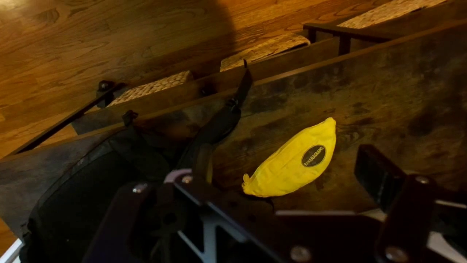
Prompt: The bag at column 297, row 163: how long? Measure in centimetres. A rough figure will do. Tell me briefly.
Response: The length of the bag at column 297, row 163 is about 19 cm.

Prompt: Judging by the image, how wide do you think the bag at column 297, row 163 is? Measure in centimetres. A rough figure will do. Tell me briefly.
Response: To grasp the bag at column 297, row 163, the gripper must open about 8 cm.

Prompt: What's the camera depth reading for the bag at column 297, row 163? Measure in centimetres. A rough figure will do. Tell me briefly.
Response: The depth of the bag at column 297, row 163 is 49 cm.

